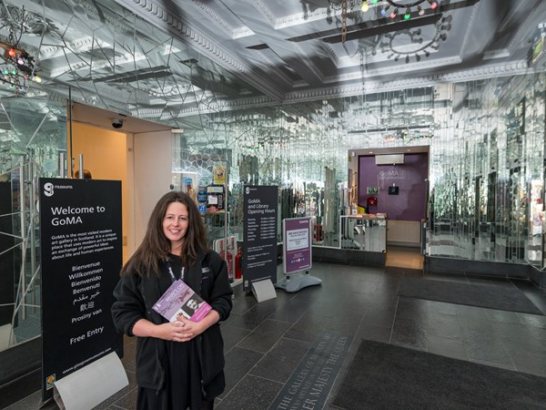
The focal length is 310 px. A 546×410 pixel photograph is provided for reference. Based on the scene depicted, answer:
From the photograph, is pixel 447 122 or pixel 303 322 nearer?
pixel 303 322

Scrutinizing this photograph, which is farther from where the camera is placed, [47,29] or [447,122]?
[447,122]

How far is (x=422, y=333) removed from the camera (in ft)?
10.5

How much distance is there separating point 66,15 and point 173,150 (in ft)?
5.80

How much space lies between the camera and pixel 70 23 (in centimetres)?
287

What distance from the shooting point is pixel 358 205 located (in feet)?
32.0

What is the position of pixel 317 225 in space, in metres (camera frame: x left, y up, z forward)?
(-0.97, -0.44, 6.74)

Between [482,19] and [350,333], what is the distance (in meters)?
4.16

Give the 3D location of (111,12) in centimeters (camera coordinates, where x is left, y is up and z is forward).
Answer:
(163, 195, 325)

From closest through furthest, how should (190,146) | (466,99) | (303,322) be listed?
(303,322) → (190,146) → (466,99)

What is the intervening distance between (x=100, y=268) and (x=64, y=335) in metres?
0.47

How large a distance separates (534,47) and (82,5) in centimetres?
579

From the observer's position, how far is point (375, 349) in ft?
9.30

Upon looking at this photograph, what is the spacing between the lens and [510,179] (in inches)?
198

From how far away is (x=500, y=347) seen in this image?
2.86 meters

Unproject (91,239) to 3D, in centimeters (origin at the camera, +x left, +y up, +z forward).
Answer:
(128, -24, 228)

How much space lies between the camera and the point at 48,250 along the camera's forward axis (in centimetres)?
204

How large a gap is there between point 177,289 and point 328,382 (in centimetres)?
166

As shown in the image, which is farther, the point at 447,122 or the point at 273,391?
the point at 447,122

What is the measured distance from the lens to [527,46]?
4.42 m

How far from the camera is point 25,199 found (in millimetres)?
2629

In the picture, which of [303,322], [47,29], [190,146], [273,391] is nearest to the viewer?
[273,391]

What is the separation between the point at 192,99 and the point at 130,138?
3.41 feet
